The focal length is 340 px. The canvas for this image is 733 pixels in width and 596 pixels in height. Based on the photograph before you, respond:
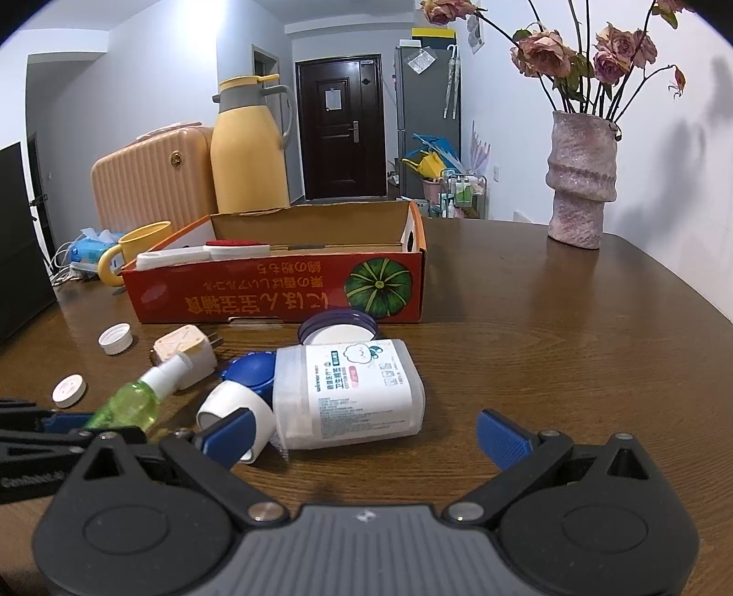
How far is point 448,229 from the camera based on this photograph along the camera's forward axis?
587 millimetres

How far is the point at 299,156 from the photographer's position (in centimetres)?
420.8

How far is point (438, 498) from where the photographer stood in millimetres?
165

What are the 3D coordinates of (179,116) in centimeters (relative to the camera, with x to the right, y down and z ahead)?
(-161.6, -184.8, 217.5)

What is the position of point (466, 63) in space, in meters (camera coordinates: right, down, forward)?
(0.778, -2.115, 1.993)

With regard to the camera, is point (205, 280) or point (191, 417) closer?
point (191, 417)

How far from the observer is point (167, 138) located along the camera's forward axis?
1.561 ft

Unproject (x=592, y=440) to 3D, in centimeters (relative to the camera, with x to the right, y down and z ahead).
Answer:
(15.0, 7.3, 18.3)

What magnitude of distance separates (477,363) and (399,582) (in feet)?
0.779

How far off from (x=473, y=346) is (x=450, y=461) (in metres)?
0.122

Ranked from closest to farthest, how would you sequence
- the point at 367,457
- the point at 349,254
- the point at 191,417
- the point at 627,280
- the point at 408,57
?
1. the point at 367,457
2. the point at 191,417
3. the point at 349,254
4. the point at 627,280
5. the point at 408,57

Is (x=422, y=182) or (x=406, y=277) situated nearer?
(x=406, y=277)

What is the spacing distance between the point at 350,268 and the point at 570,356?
20.7 cm

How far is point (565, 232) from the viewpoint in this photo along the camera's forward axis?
51.6 cm

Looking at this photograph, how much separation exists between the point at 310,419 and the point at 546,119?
1.335 meters

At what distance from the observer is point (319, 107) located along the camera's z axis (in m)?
3.873

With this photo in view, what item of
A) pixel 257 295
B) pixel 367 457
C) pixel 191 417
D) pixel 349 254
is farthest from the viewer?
pixel 257 295

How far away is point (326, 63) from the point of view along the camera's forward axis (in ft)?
11.507

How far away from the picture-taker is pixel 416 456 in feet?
0.626

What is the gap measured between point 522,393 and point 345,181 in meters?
4.683

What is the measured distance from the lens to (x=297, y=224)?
0.495m

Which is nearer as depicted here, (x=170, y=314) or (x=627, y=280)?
(x=170, y=314)

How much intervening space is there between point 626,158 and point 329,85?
4.432 meters
